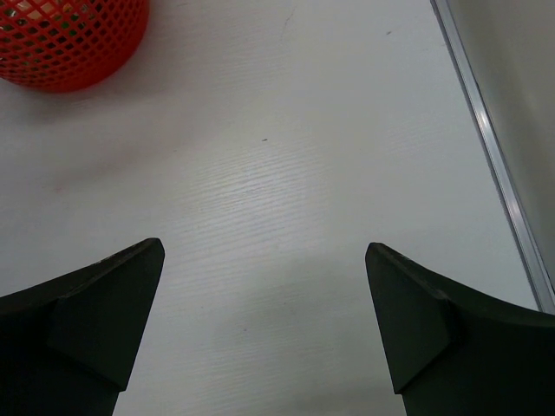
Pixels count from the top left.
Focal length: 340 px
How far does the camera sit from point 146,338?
That's 0.293 metres.
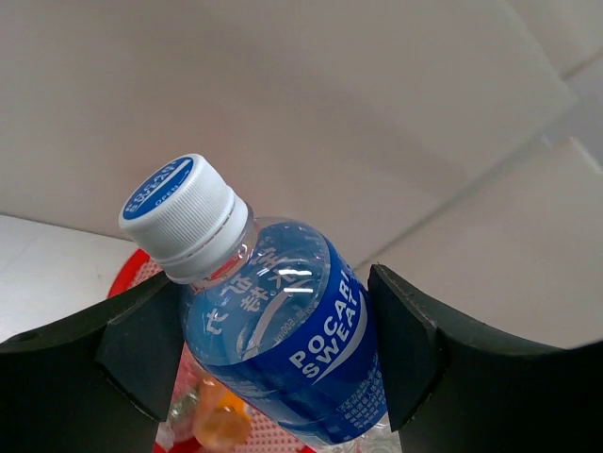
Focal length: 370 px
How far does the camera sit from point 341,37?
That's 0.404 metres.
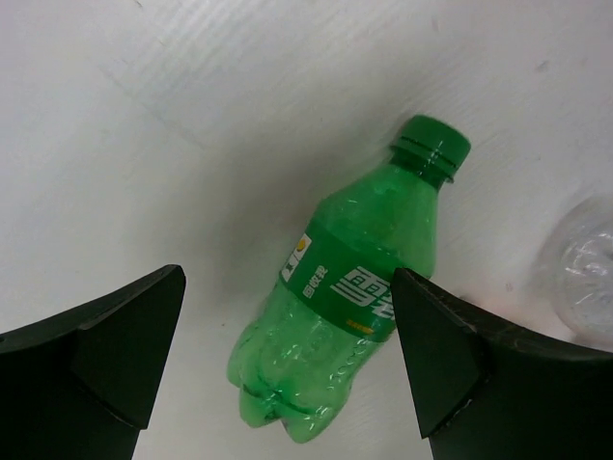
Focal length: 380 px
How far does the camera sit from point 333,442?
That's 0.280 metres.
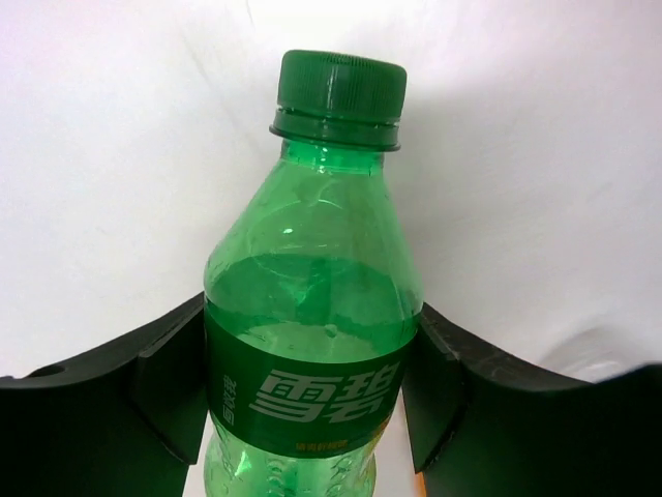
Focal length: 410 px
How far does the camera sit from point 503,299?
That's 0.213 metres.
